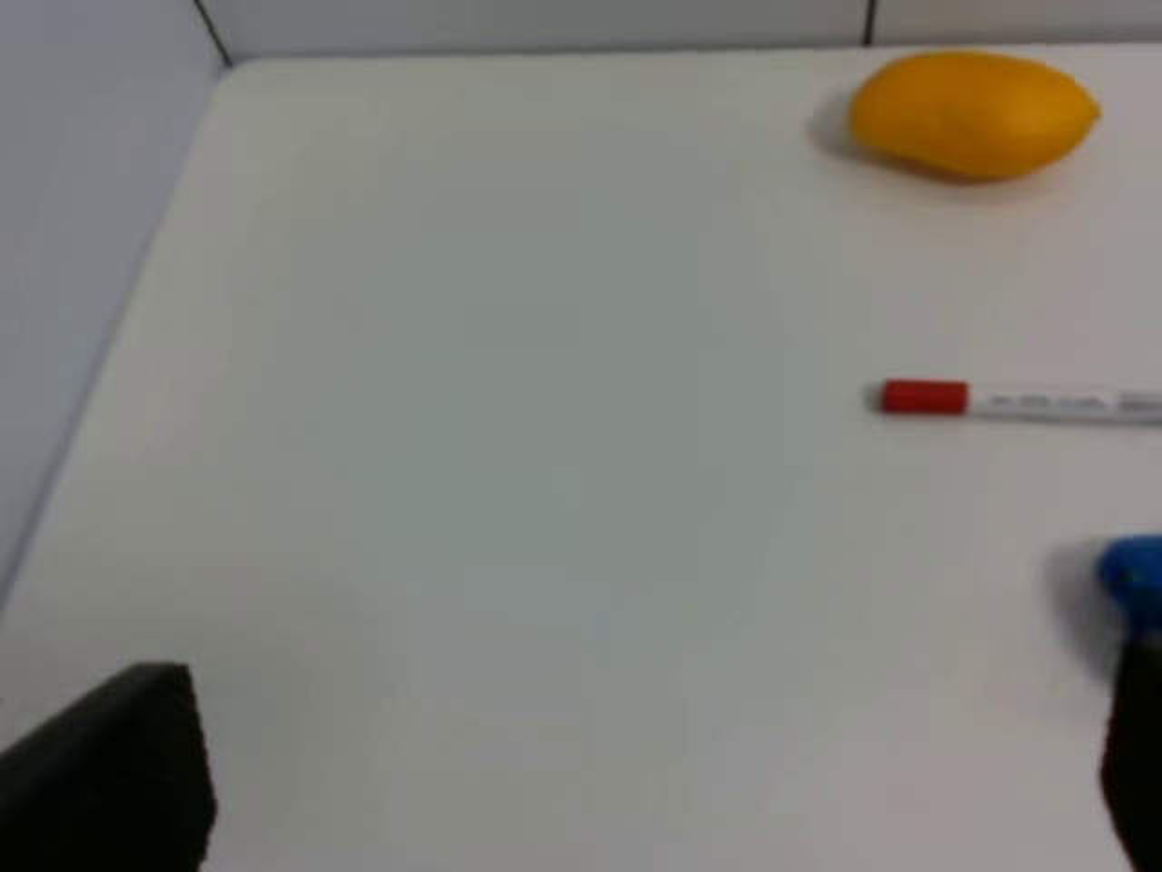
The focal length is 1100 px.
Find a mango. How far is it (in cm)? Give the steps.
Pixel: (974, 111)
Edges: (973, 51), (973, 182)
Apparent span = 182 - 51 = 131 px
Physical span ~ 6.7 cm
Depth = focal length * physical span / apparent span = 1100 * 6.7 / 131 = 56.3 cm
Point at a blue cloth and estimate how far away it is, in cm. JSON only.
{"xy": [1135, 573], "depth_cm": 44.8}
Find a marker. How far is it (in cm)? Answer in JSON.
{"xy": [1017, 398], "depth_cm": 51.1}
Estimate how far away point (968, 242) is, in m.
0.57
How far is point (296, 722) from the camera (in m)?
0.45
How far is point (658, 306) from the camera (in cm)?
56.0
